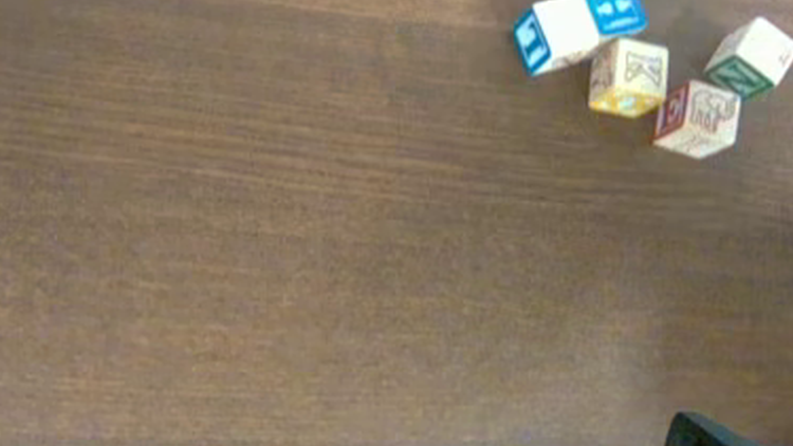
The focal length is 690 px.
Operator: The blue-and-white block at column 555, row 28 — how wide is it in reality?
(a) 2 cm
(b) 4 cm
(c) 1 cm
(d) 3 cm
Robot: (b) 4 cm
